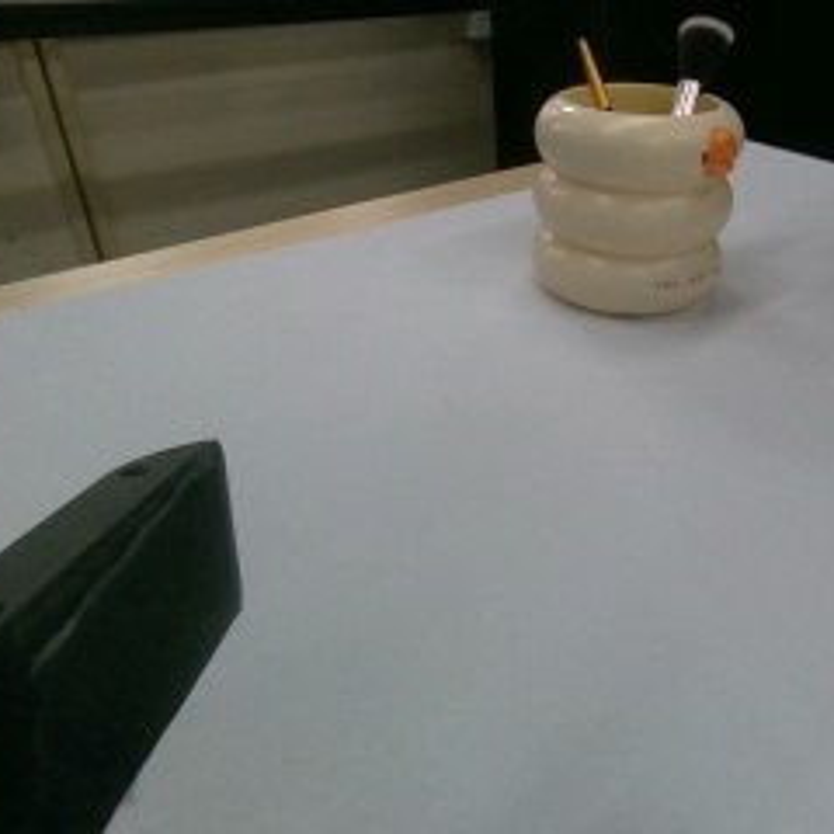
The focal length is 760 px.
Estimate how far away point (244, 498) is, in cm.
26.4
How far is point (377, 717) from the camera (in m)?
0.193
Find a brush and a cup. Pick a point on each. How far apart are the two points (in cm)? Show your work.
Brush: at (693, 43), depth ~ 37.8 cm
Cup: at (634, 192), depth ~ 35.3 cm
Difference in the image plane ~ 9.0 cm
Depth difference = 37.8 - 35.3 = 2.5 cm
Distance = sqrt(difference in the image plane**2 + depth difference**2) = sqrt(9.0**2 + 2.5**2) = 9.3 cm
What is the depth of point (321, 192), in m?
1.656
